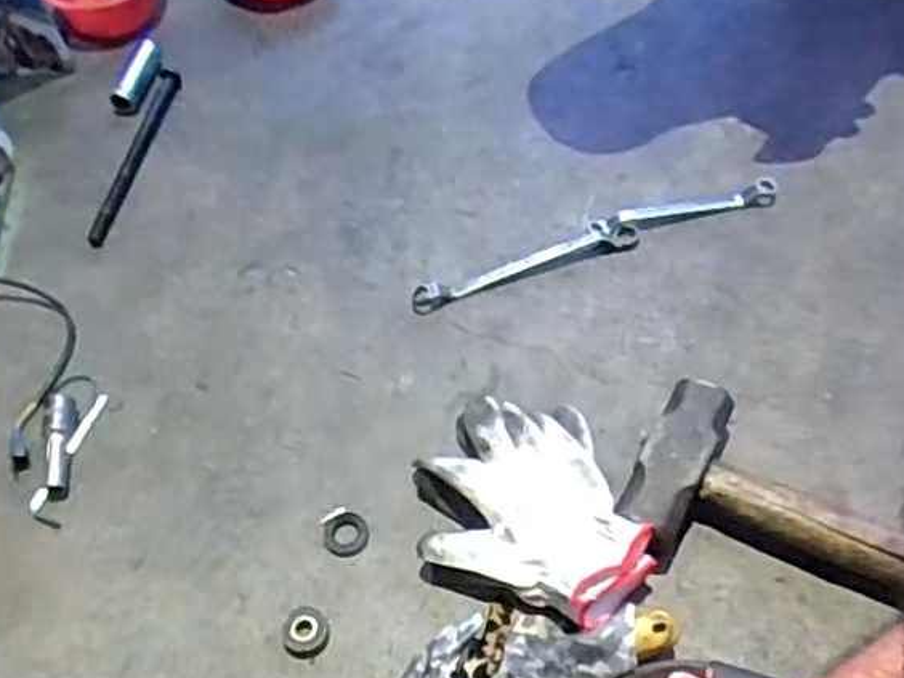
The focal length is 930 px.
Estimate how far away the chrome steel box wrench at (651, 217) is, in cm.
78.4
